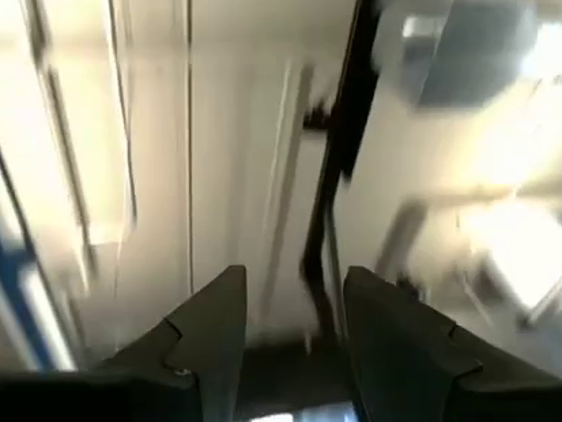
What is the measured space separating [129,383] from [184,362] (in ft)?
0.084

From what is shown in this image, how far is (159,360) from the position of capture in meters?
0.060

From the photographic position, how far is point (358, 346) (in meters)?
0.095

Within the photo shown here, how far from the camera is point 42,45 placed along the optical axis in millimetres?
630

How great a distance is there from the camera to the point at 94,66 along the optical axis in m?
0.676

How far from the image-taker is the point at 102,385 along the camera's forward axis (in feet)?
0.113

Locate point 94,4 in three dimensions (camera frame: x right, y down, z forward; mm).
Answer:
(-274, -303, 626)

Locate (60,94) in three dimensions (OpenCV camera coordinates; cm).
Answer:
(-35.4, -18.7, 68.5)

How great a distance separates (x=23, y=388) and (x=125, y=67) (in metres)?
0.736

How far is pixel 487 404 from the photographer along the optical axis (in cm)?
5.3

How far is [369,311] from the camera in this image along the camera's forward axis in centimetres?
8.9

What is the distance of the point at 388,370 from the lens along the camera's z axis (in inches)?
3.19

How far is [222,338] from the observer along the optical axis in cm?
7.1

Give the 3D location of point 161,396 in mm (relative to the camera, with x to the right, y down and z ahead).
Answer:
(-12, 18, 42)
